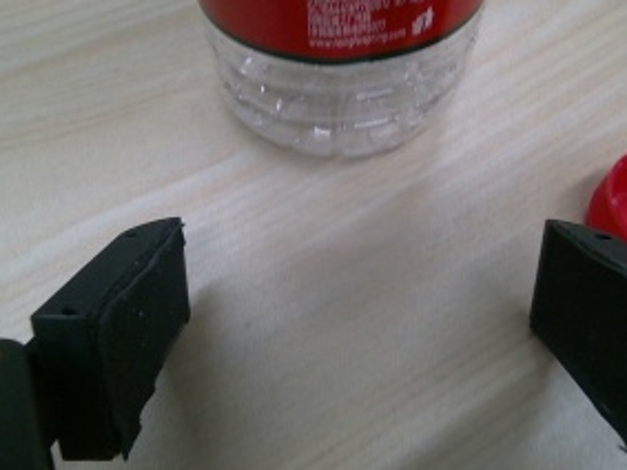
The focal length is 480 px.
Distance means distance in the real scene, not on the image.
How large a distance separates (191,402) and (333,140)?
63mm

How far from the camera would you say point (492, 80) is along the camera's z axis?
5.27 inches

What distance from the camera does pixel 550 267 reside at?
84mm

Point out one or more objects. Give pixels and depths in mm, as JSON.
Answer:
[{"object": "red label", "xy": [340, 36], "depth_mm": 83}]

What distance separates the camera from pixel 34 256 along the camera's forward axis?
0.111m

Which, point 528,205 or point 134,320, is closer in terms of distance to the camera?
point 134,320

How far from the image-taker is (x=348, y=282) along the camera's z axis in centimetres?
10.6

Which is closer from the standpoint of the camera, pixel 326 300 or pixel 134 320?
pixel 134 320

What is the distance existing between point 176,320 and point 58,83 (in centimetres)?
9.2

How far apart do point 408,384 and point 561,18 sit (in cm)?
12.4

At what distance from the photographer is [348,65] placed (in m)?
0.088

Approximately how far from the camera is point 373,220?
11.4 centimetres

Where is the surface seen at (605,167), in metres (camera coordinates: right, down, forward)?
(0.074, -0.017, 0.120)

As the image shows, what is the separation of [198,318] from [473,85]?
0.096m

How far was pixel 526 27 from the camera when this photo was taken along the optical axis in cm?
14.4

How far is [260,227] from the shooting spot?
0.113 metres

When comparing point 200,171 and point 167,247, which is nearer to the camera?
point 167,247

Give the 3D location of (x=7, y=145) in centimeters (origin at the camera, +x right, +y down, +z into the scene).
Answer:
(-8.0, -2.3, 12.6)
